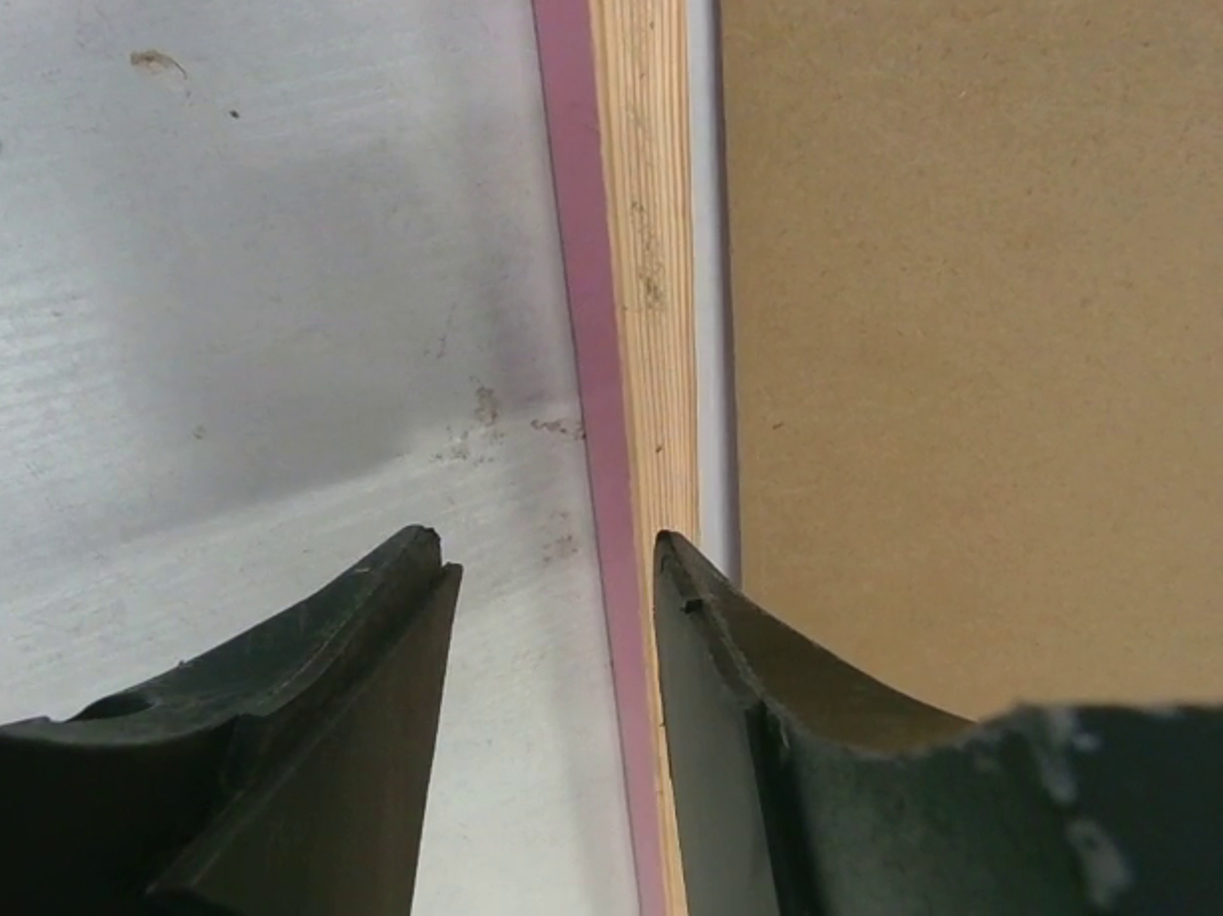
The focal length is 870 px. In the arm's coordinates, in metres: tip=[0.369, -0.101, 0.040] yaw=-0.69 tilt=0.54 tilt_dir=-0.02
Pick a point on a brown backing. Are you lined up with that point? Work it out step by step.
Brown backing: pixel (1074, 160)
Going straight down, the gripper lands at: (487, 460)
Error right in the picture ≈ 0.140 m
Error up in the picture ≈ 0.048 m
Picture right, in the arm's axes = (cos(yaw), sin(yaw)) = (cos(-0.69), sin(-0.69)) = (0.771, -0.637)
Picture up, in the arm's axes = (-sin(yaw), cos(yaw)) = (0.637, 0.771)
Move = error right × picture right + error up × picture up = 0.140 × (0.771, -0.637) + 0.048 × (0.637, 0.771) = (0.139, -0.052) m
Goal = tip + move = (0.369, -0.101) + (0.139, -0.052) = (0.508, -0.153) m
Distance to move = √(0.139² + (-0.052)²) = 0.148 m
Lined up (within 0.02 m)? 0.148 ≥ 0.02, so no
